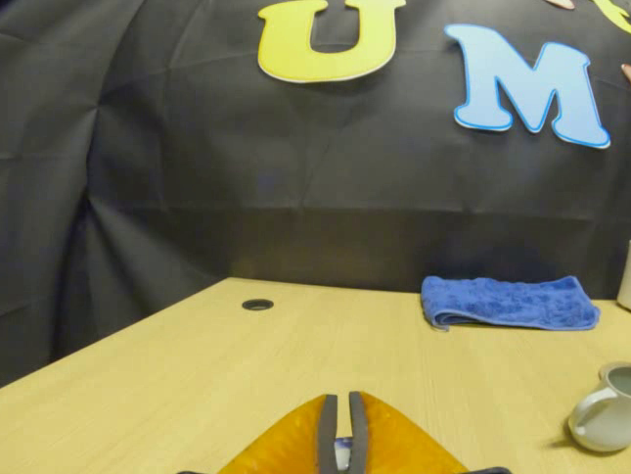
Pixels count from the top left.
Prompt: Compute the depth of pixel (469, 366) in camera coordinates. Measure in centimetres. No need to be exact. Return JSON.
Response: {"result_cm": 33}

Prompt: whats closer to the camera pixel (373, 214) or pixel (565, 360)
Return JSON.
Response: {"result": "pixel (565, 360)"}

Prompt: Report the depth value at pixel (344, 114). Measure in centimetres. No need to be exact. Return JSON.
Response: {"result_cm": 61}

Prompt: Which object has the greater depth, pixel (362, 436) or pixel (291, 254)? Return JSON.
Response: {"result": "pixel (291, 254)"}

